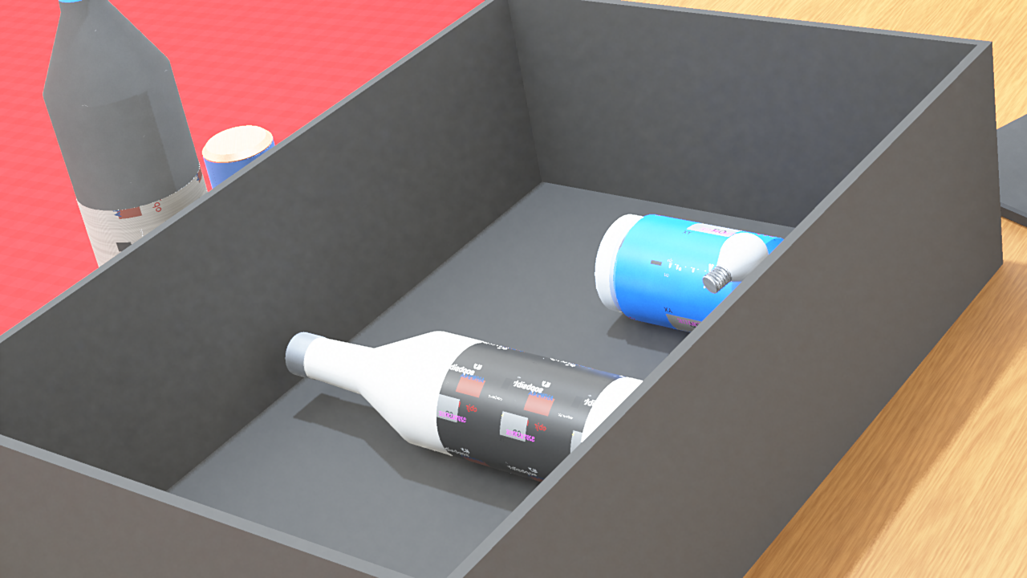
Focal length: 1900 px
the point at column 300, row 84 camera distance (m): 4.07
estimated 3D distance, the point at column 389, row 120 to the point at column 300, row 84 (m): 2.73
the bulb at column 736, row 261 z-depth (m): 1.22
